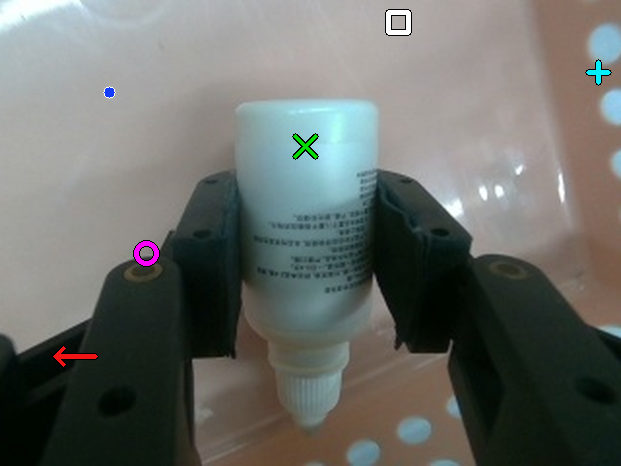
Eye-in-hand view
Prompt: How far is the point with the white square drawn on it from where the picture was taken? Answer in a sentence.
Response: Measured from the camera, the point with the white square drawn on it is 11.2 centimeters away.

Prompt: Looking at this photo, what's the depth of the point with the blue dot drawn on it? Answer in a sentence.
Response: The point with the blue dot drawn on it sits 10.2 centimeters from the camera.

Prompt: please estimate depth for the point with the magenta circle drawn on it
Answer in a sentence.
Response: The point with the magenta circle drawn on it is at a depth of 11.2 centimeters.

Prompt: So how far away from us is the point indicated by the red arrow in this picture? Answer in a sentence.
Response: From the lens, the point indicated by the red arrow is about 6.7 centimeters away.

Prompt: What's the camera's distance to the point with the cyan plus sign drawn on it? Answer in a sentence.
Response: From the viewpoint of this photo, the point with the cyan plus sign drawn on it is 10.6 centimeters away.

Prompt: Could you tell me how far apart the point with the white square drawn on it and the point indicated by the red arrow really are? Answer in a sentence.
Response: The real-world distance between the point with the white square drawn on it and the point indicated by the red arrow is approximately 11.0 centimeters.

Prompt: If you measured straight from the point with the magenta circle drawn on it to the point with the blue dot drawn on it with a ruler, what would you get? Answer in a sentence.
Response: The estimated distance from the point with the blue dot drawn on it to the point with the magenta circle drawn on it is 4.2 centimeters.

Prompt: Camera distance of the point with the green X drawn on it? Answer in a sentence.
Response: The point with the green X drawn on it is at a depth of 8.4 centimeters.

